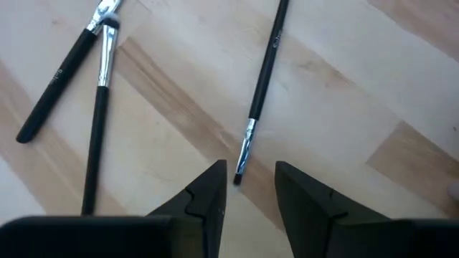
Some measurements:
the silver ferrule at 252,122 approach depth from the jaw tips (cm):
3.0
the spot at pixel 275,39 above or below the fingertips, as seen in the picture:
above
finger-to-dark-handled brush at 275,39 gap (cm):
7.9
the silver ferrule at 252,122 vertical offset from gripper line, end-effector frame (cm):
up by 1.3
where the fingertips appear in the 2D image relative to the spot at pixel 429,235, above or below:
above
